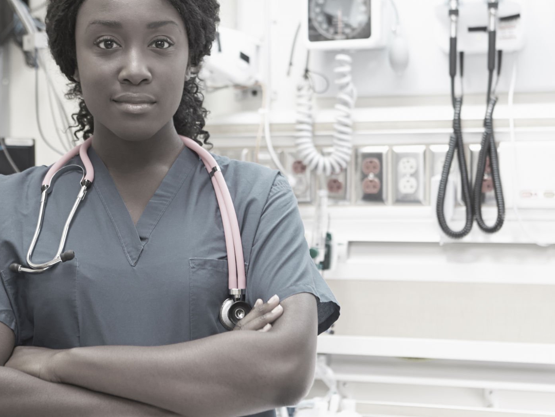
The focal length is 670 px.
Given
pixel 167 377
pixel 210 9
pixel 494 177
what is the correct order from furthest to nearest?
1. pixel 494 177
2. pixel 210 9
3. pixel 167 377

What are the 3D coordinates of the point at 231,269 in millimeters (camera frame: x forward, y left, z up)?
(940, 65, -85)

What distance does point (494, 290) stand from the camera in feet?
5.89

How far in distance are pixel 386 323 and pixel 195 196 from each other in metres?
1.00

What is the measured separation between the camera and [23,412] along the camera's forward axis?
2.72 ft

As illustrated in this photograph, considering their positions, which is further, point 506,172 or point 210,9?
point 506,172

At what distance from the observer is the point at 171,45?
94 cm

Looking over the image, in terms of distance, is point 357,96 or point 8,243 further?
point 357,96

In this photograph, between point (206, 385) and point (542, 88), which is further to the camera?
point (542, 88)

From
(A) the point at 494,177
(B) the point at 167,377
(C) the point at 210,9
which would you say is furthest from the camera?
(A) the point at 494,177

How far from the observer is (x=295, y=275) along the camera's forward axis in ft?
3.09

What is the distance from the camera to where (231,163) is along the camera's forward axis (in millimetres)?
1064

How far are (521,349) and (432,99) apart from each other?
0.70 meters

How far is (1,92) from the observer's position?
210cm

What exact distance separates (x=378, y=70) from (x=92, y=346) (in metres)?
1.25

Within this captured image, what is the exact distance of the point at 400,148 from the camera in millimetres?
1826

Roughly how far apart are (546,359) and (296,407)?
2.18ft

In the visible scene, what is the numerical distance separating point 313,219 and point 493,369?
24.5 inches

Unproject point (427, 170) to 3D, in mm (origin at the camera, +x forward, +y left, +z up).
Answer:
(1818, -404, 104)

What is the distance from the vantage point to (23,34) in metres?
2.01

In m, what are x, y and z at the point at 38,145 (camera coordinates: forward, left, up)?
(2.10, 0.76, 0.20)

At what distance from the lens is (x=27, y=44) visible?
5.26 feet

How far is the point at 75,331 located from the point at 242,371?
0.82ft
